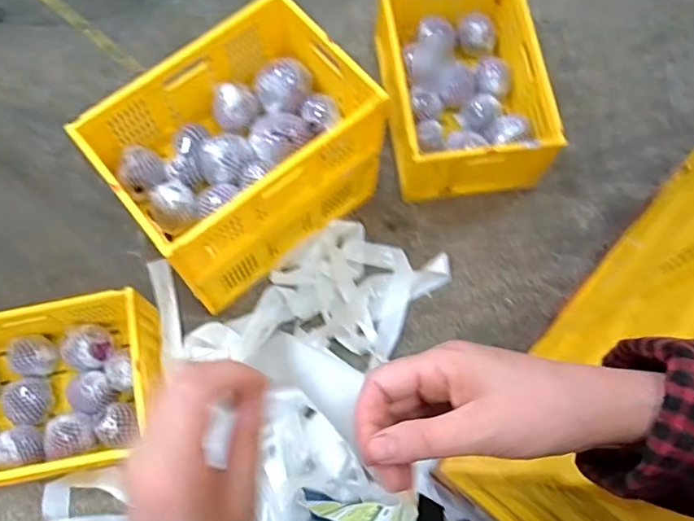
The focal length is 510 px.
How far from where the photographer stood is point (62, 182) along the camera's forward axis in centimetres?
153.9

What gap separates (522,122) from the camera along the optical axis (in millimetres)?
1501

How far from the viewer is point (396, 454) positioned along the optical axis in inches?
9.88

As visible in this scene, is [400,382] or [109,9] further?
[109,9]

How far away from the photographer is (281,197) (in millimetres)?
1189

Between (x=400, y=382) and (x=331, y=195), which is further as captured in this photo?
(x=331, y=195)

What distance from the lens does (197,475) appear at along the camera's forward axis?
0.208m

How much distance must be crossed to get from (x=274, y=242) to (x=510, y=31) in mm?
935

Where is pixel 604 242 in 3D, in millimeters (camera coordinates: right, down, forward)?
(728, -40, 1520)

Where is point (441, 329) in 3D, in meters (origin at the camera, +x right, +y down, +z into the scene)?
(0.254, 0.194, 1.402)

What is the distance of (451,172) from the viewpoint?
1.477 meters

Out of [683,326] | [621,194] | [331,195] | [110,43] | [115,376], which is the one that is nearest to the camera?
[683,326]

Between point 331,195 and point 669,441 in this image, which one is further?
point 331,195

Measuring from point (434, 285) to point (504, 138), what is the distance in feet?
1.534

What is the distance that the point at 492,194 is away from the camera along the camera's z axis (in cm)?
158.2

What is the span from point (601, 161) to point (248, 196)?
1111 mm

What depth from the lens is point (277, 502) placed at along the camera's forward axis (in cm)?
83.9

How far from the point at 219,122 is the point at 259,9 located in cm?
26.9

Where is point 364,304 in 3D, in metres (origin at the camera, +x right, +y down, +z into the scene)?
(0.044, 0.130, 1.426)

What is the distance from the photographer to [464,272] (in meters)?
1.488

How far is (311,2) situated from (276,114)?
27.22 inches

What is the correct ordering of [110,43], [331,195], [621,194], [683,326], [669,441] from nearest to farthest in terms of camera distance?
[669,441] → [683,326] → [331,195] → [621,194] → [110,43]

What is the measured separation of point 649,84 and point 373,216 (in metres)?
1.017
